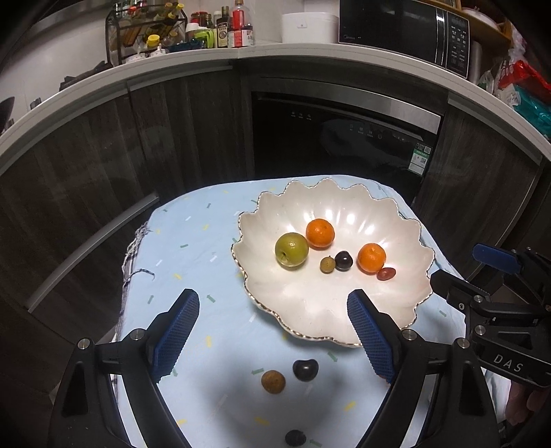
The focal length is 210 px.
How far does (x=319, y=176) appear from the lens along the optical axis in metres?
0.489

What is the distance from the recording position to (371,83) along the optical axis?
377 millimetres

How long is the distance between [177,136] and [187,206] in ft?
0.888

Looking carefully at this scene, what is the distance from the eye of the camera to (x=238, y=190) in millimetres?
458

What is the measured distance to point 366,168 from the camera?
540 mm

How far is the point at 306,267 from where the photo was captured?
1.005 ft

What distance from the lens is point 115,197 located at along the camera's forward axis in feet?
1.475

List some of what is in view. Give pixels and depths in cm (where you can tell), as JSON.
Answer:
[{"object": "small tan fruit", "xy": [327, 264], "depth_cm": 28.7}, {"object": "white scalloped bowl", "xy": [303, 310], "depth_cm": 25.5}, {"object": "green fruit", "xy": [291, 248], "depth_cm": 28.1}, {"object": "red fruit", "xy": [385, 273], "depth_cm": 27.5}, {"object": "brown fruit", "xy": [273, 381], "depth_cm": 18.2}, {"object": "microwave", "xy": [403, 31]}]

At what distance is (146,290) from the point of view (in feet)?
0.895

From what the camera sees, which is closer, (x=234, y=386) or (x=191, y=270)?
(x=234, y=386)

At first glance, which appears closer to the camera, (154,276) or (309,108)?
(154,276)

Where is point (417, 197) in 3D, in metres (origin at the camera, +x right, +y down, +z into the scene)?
(0.402, -0.101, 0.478)

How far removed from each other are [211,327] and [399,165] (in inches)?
22.06

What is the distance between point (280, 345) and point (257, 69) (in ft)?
2.406

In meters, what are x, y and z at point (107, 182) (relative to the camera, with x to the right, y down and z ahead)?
(-0.422, -0.133, 0.409)

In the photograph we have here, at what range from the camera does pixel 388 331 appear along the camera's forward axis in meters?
0.072

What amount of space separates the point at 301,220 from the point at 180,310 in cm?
29.6

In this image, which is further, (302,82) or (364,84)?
(302,82)
